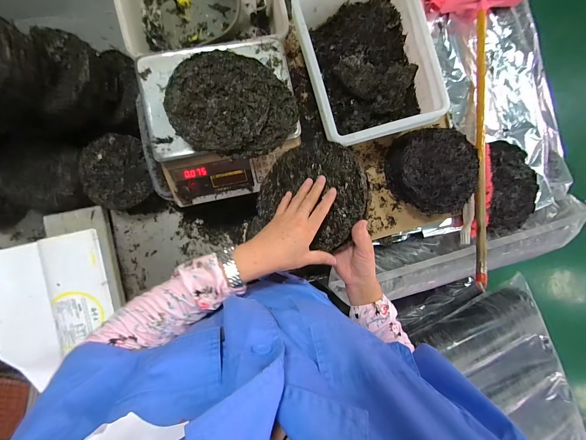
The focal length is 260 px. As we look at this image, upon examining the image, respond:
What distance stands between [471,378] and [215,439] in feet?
3.94

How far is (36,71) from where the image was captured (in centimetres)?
60.6

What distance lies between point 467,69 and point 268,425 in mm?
1002

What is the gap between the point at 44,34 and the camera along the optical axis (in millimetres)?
609

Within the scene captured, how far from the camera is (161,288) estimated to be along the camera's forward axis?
1.136 ft

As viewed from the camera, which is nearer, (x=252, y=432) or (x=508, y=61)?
(x=252, y=432)

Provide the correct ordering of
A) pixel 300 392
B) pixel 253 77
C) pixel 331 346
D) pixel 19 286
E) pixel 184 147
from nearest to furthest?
1. pixel 300 392
2. pixel 331 346
3. pixel 253 77
4. pixel 184 147
5. pixel 19 286

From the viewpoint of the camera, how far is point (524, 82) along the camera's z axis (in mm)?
790

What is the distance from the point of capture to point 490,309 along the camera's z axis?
3.437 ft

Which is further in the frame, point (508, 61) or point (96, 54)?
point (508, 61)

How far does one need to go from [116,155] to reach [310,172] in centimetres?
58.6

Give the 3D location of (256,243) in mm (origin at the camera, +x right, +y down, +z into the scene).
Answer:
(-52, 33, 370)

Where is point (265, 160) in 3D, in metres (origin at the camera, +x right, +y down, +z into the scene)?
(-0.068, -0.145, 0.634)

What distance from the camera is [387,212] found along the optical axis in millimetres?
726

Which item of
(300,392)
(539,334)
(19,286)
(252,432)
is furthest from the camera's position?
(539,334)

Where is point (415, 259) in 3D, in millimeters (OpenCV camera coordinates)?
(351, 114, 746)

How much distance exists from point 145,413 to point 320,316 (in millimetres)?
184

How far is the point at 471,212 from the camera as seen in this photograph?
701 millimetres

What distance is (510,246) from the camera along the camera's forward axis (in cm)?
77.8

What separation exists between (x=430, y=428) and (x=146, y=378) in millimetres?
243

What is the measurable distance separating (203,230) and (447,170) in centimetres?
72.3

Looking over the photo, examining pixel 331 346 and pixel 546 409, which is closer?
pixel 331 346

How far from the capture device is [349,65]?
596 mm
